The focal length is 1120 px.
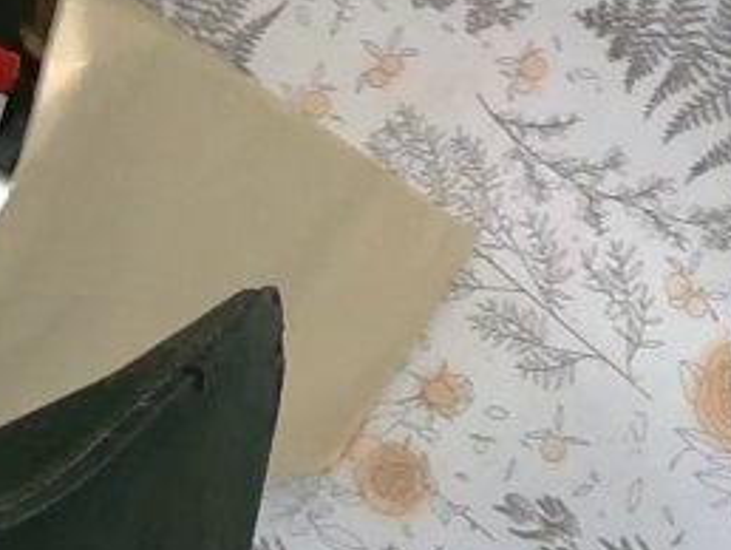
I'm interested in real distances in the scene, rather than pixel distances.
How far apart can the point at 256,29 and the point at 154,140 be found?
0.27 metres

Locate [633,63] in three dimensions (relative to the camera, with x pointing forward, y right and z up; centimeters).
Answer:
(42.7, 10.6, 8.3)

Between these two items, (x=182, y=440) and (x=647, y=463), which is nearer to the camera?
(x=182, y=440)

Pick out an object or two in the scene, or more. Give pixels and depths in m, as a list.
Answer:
- brown paper bag (151, 216): 0.239 m

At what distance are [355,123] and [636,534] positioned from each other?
198 millimetres

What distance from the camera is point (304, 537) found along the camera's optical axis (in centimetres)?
45.4

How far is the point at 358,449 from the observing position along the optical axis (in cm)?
45.0

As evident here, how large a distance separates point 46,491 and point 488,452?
35.6 centimetres

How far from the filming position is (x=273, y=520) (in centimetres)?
46.0

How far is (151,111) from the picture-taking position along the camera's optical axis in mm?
221

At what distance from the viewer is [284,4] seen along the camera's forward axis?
0.48 metres

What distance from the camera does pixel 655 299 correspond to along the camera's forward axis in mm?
414

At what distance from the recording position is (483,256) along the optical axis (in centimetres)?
44.1

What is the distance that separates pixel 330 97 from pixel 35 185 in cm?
27.8

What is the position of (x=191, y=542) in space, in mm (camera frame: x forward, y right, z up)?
(116, -17, -26)

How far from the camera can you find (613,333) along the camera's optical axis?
419 millimetres

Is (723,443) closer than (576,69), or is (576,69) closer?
(723,443)

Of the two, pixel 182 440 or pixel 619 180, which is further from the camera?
pixel 619 180
